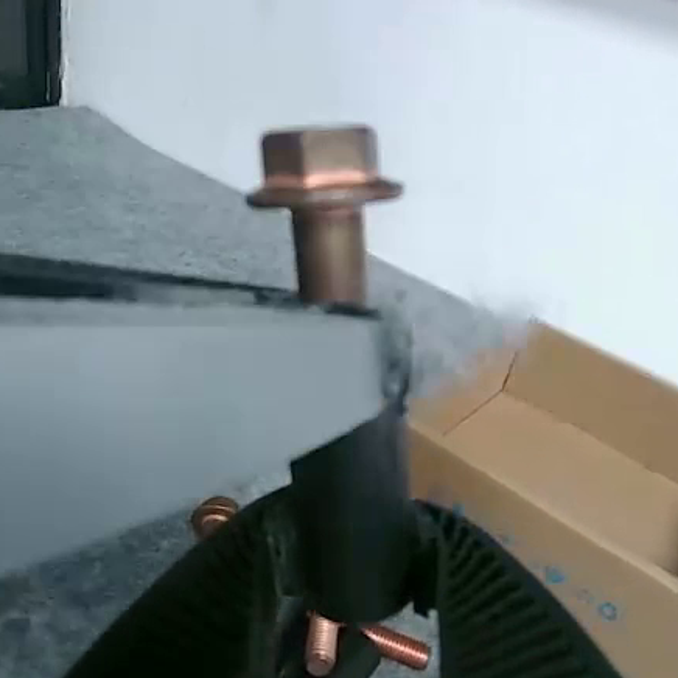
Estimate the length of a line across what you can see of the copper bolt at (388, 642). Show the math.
True size ≈ 2.5 cm
Opposite edges: (362, 632), (428, 659)
Size in pixels = sqrt((428 - 362)^2 + (659 - 632)^2) = 71 px
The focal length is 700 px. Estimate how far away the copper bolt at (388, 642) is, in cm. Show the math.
Distance = focal length * true size / size in pixels = 700 * 2.5 / 71 = 24.6 cm
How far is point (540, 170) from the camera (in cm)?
46.8
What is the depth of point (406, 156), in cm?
51.9
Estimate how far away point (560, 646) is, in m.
0.09
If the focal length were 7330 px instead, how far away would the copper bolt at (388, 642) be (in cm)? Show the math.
Distance = focal length * true size / size in pixels = 7330 * 2.5 / 71 = 258.1 cm
